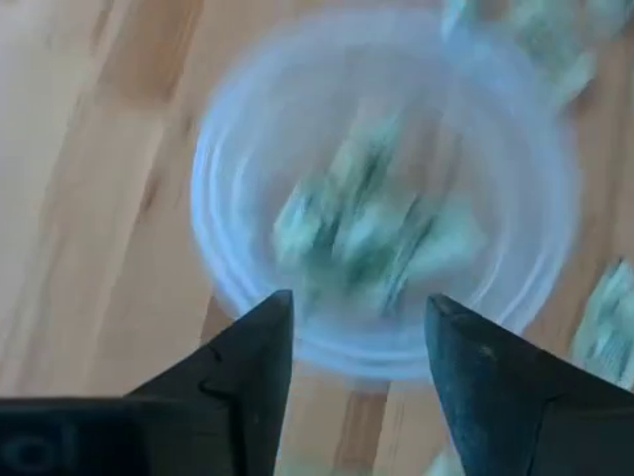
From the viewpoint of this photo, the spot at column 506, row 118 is 8.4 in away.
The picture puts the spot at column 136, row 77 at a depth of 8.4 in.
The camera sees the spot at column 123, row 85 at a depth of 8.4 in.
